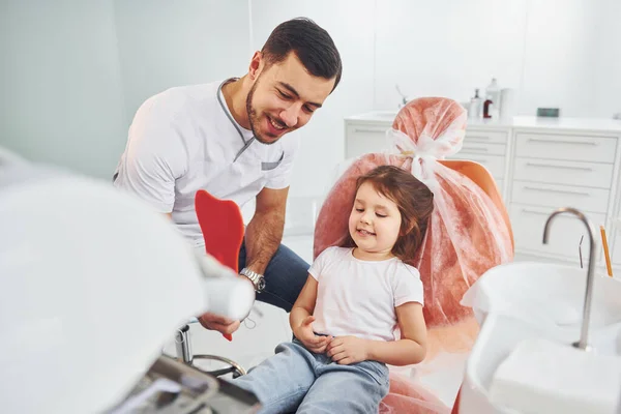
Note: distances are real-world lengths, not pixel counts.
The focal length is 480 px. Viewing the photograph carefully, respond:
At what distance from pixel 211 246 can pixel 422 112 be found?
69 centimetres

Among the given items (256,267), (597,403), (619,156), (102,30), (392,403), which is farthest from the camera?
(619,156)

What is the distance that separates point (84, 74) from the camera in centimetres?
65

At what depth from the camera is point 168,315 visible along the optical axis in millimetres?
242

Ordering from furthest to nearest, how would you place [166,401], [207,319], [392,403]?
[392,403]
[207,319]
[166,401]

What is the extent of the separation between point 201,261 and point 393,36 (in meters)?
2.83

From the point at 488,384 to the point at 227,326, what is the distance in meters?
0.37

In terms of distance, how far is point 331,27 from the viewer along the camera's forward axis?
2.65m

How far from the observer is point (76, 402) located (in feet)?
0.67

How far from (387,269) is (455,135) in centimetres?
37

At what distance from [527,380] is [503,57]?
281cm

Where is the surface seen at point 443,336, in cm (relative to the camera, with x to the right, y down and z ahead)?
(32, 32, 117)

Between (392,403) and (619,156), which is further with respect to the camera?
(619,156)

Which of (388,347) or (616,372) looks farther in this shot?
(388,347)

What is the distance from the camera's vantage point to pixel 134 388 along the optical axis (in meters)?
0.27

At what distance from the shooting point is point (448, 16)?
2879 mm

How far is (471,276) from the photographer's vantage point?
1.13 m

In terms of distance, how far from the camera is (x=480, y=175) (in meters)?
1.23

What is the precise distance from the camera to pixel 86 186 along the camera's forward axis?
211 millimetres

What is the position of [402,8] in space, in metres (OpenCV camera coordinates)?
(0.54, -1.17, 2.84)

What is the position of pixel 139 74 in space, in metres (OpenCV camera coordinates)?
(-0.29, -0.23, 0.83)

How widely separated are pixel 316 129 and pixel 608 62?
5.39 ft
